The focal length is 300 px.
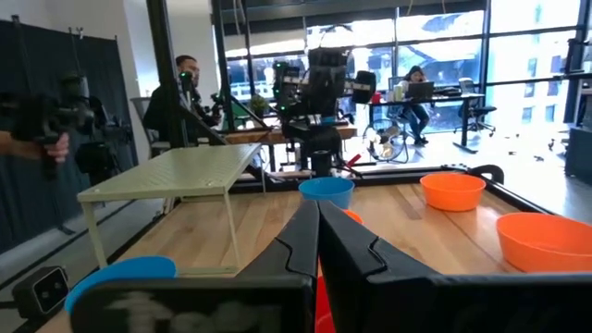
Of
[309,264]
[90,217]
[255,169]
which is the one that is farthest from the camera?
[255,169]

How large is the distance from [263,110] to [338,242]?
7.197ft

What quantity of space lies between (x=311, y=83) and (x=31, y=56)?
3022 millimetres

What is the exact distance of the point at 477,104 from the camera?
419.4 cm

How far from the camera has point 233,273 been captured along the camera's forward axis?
442 millimetres

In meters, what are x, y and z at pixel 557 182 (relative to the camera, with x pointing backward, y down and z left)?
(-2.935, 0.169, -2.591)

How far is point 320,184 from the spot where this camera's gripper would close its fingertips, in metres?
0.529

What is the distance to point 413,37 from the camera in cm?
413.1

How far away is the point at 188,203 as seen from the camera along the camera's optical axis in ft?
2.481

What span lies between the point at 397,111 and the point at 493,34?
1.765 m

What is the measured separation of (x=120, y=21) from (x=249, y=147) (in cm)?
331.9

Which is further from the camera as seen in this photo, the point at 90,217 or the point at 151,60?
the point at 151,60

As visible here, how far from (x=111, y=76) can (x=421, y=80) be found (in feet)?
11.379

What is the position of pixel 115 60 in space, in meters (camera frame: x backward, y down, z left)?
(-3.177, -1.117, 1.907)

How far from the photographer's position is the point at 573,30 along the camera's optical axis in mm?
3960

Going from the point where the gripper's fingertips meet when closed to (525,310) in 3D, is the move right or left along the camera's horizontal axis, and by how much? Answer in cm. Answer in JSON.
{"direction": "right", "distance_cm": 1.7}

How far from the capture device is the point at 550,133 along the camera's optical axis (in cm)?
409.3

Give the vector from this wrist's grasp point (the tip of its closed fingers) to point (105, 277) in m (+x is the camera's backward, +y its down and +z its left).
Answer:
(-0.277, 0.126, 0.255)

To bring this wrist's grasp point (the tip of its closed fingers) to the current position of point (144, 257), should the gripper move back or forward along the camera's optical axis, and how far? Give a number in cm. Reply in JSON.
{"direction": "forward", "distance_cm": 30.3}

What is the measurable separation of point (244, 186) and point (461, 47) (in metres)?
4.445

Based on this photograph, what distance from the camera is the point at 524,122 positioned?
13.847 feet

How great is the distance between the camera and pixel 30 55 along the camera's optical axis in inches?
97.35

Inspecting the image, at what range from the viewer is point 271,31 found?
13.840 ft

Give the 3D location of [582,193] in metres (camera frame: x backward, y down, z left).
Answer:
(-2.645, 0.250, -2.554)

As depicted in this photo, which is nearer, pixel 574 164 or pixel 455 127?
pixel 574 164

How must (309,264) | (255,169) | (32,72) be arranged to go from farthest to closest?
(32,72) > (255,169) > (309,264)
